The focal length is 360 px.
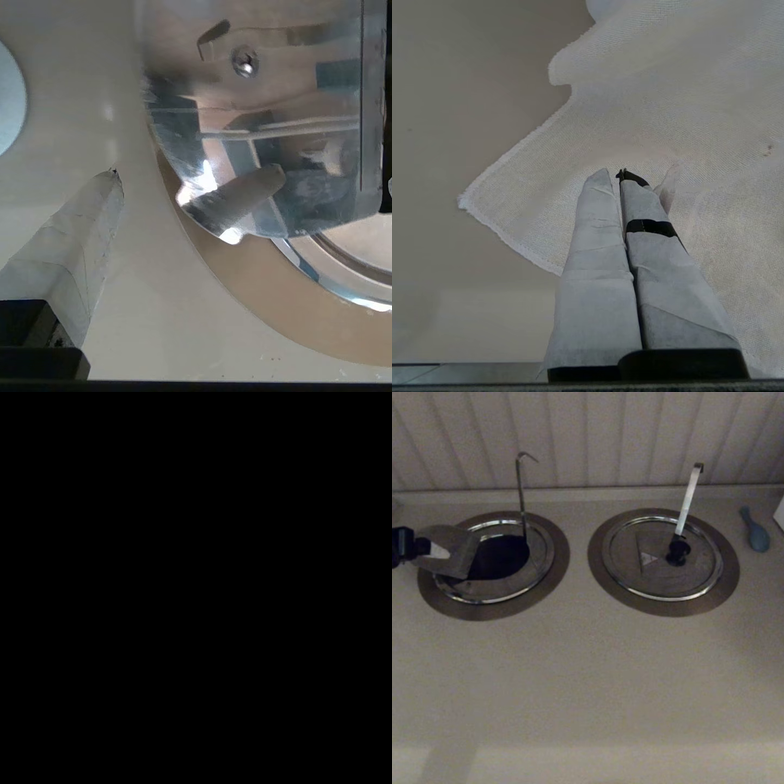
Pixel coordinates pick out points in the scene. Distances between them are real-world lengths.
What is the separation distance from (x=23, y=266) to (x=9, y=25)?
0.115m

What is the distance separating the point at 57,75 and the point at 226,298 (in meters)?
0.130

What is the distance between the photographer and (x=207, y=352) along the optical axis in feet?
0.595

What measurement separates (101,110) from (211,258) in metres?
0.084

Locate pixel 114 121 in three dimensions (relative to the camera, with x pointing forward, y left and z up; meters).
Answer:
(0.161, 0.036, 0.033)

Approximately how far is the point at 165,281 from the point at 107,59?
10.5 centimetres

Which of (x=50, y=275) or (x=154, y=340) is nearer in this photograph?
(x=50, y=275)

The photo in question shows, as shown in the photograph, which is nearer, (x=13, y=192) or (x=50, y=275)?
(x=50, y=275)

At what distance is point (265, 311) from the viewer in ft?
0.592

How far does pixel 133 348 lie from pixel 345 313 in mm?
112

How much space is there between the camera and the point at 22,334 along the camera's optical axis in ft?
0.234

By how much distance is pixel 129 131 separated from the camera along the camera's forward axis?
162 mm

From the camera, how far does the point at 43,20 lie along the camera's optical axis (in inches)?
6.04

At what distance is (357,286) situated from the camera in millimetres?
178

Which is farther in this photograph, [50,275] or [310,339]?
[310,339]

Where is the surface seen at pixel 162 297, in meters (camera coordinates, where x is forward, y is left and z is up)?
(0.175, 0.016, -0.050)

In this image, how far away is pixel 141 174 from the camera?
0.541ft

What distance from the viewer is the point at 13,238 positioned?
0.535 ft

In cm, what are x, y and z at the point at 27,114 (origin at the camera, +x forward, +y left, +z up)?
(15.7, 7.1, 3.5)

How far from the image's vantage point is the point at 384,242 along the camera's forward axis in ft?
0.589

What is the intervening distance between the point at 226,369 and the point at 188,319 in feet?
0.119
